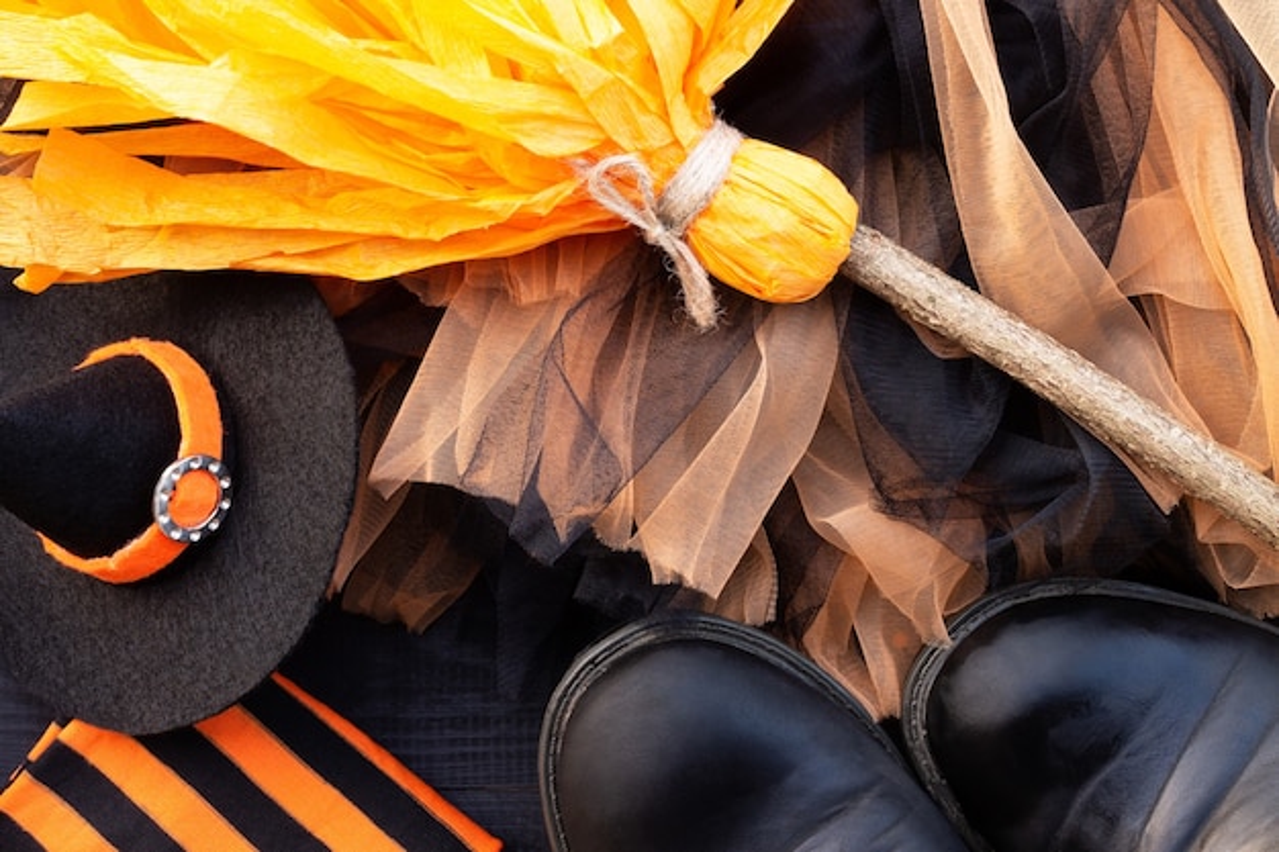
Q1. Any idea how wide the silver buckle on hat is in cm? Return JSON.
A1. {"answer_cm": 2.4}

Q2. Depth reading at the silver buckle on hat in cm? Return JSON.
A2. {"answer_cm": 57.1}

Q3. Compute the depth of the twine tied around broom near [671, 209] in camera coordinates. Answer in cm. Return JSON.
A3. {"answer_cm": 55.5}

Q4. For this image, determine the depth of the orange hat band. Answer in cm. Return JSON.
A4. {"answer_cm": 57.3}

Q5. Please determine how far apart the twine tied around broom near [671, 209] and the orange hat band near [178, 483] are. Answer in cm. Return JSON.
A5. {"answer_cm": 17.8}

